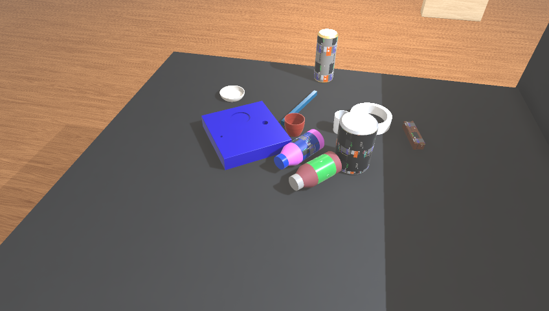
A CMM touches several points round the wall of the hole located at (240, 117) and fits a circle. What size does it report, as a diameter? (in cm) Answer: 4.5 centimetres
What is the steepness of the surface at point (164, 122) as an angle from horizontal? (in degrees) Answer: 0°
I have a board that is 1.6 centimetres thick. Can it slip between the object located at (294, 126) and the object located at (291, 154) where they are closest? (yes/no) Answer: yes
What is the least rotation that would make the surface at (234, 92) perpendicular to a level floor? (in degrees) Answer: 88°
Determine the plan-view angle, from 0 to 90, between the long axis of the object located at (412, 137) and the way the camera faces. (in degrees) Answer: 3°
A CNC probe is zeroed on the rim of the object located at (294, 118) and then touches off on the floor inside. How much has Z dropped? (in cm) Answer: 3.4 centimetres
